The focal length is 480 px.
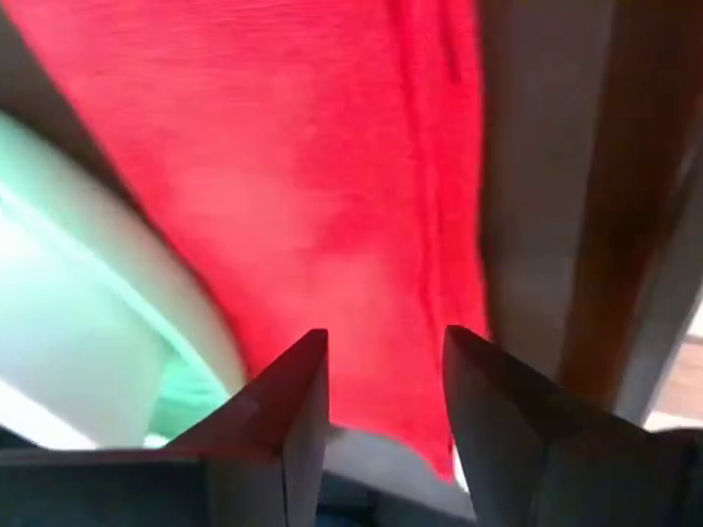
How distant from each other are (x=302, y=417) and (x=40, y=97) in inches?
5.45

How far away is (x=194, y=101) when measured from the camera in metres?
0.120

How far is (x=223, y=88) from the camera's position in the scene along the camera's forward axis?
11.4 cm

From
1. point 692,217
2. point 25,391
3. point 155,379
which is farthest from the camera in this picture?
point 155,379

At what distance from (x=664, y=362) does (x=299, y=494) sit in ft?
0.367

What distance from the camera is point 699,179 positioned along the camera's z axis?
92mm

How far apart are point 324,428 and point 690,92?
0.086 metres

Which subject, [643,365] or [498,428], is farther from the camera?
[643,365]

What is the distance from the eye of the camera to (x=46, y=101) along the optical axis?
14.4 centimetres

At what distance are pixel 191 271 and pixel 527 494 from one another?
0.138m

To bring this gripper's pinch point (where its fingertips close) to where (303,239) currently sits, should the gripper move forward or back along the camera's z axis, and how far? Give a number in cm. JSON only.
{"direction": "forward", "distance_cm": 3.1}

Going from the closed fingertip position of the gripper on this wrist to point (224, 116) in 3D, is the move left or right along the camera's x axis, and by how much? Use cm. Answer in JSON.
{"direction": "left", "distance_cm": 4.0}

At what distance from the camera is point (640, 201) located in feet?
0.325

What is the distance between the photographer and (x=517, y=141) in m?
0.099

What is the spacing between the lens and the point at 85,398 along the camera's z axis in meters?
0.166

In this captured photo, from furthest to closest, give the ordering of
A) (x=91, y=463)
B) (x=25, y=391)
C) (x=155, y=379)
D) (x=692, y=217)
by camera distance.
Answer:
(x=155, y=379)
(x=25, y=391)
(x=692, y=217)
(x=91, y=463)

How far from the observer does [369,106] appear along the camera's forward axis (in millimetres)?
104

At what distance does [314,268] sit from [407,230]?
0.119ft

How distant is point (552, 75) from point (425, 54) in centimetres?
2.4

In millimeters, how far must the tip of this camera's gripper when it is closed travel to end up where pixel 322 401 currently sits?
25

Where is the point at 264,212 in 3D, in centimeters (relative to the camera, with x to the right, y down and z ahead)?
(-2.6, -1.5, 13.9)

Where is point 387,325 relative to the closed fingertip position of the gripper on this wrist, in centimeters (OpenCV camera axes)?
(0.4, 0.2, 4.6)

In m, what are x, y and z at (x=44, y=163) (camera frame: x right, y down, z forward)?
(-0.092, -0.030, 0.139)

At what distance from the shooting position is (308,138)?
0.116 metres

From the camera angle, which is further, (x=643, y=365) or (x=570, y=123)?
(x=643, y=365)

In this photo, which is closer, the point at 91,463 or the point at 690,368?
the point at 91,463

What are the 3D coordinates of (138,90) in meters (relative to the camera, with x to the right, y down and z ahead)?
(-0.057, -0.046, 0.124)
